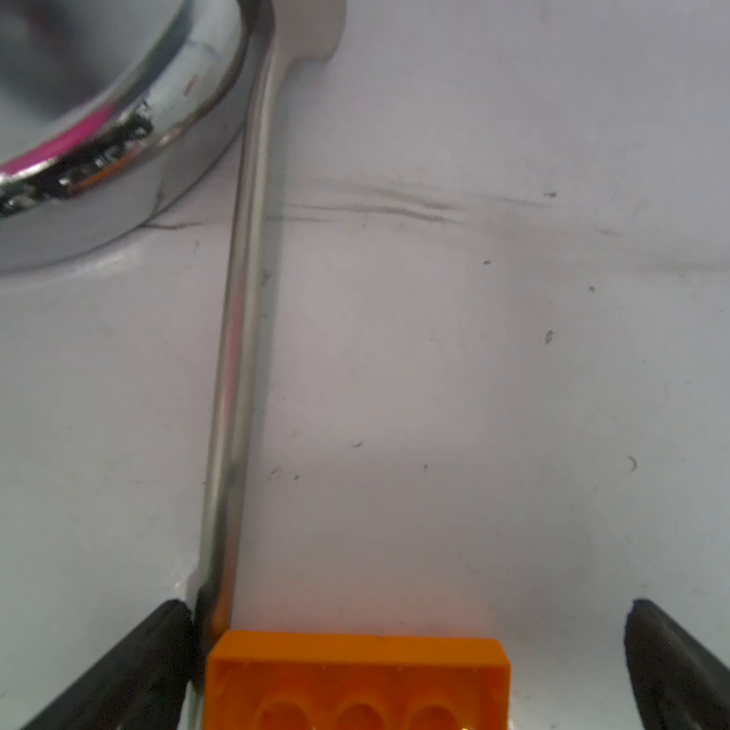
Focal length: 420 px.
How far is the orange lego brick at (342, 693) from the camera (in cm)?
8.6
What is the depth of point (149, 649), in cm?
8.1
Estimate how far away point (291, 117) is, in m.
0.103
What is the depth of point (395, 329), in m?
0.104
